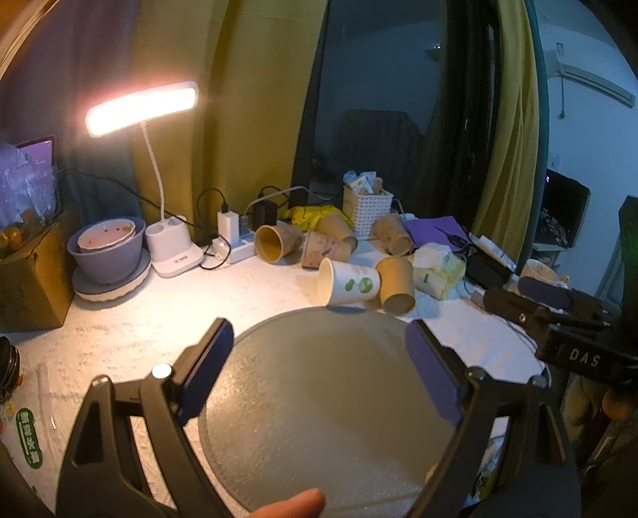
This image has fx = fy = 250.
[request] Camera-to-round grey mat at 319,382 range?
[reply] 0.249 m
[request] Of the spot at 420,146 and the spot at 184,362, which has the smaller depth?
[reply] The spot at 184,362
